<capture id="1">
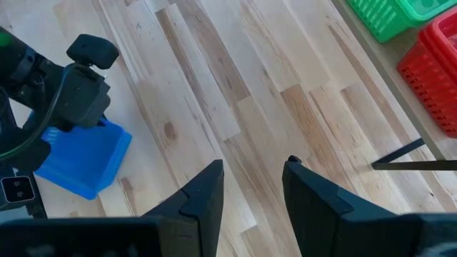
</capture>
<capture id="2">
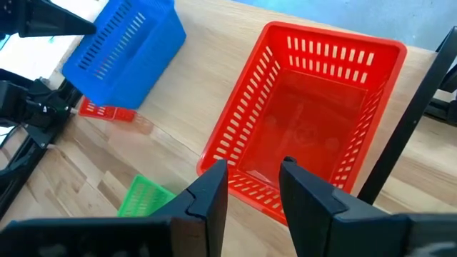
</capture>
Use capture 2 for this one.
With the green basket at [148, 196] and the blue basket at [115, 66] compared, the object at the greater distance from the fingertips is the green basket.
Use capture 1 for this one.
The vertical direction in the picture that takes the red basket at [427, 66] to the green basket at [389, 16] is up.
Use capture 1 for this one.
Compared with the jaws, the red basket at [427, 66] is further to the right in the image.
